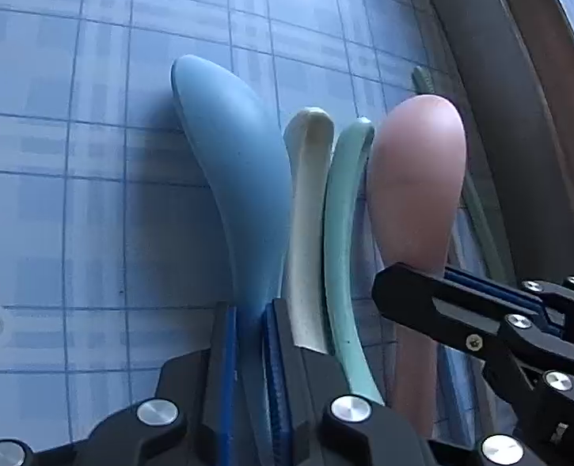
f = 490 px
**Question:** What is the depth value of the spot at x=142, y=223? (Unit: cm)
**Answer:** around 12.6cm

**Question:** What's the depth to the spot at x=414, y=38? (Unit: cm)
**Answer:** around 20.9cm

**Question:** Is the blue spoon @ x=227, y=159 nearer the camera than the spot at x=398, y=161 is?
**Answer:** yes

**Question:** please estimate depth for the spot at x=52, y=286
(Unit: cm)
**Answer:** around 11.0cm

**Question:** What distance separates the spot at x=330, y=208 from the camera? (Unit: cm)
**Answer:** around 15.3cm

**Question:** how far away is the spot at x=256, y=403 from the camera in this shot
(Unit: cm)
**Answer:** around 12.9cm

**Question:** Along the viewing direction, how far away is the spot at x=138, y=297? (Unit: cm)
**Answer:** around 12.2cm

